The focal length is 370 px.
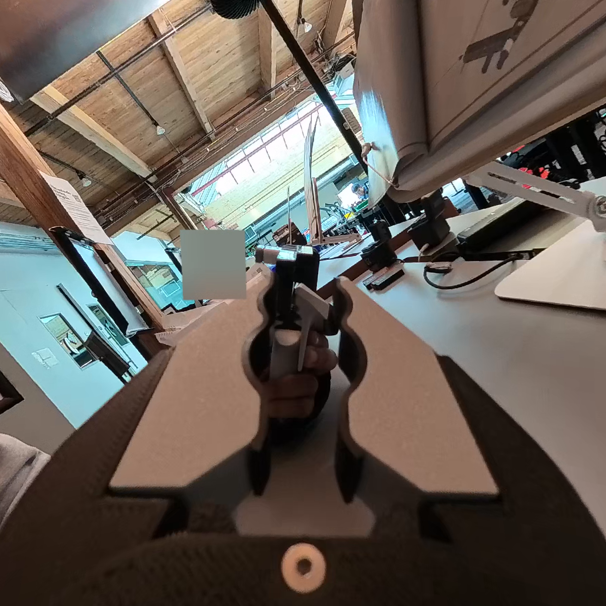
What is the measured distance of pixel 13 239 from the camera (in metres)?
4.637

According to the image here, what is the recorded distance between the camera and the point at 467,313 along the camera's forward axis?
0.354 metres

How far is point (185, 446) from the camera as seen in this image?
7.0 cm

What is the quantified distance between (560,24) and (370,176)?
27.2cm

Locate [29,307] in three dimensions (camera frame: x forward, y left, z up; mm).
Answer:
(4512, 3285, -73)

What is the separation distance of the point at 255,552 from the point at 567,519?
49mm

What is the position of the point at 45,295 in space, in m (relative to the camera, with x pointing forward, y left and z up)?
(4.958, 3.407, 0.079)

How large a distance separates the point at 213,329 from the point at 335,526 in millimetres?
169

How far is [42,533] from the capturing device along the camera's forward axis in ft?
0.185

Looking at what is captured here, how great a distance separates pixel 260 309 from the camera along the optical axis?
11.2 centimetres

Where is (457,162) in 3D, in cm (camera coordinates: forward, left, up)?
(25.0, -10.4, 9.3)

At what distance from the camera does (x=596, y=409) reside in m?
0.173

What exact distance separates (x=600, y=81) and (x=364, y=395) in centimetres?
17.0

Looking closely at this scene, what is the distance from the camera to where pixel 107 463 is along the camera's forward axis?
67mm

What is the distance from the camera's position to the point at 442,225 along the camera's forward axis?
2.269 feet

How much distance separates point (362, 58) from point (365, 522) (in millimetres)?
347

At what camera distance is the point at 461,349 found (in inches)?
11.77
